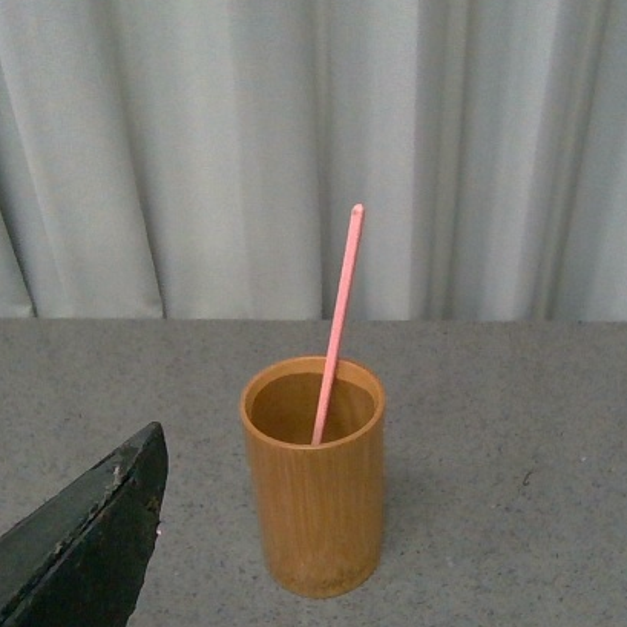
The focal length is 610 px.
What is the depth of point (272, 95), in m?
0.54
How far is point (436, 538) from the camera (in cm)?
41.6
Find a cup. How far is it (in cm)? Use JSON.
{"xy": [319, 494], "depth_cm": 33.0}
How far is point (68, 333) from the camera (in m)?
0.63
